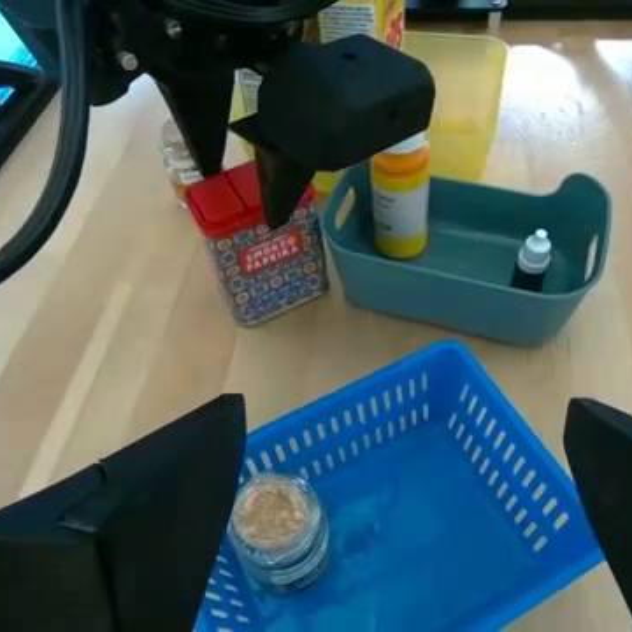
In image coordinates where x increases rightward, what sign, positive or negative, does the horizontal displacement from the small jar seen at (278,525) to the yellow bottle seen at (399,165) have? positive
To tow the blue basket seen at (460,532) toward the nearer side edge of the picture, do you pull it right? yes
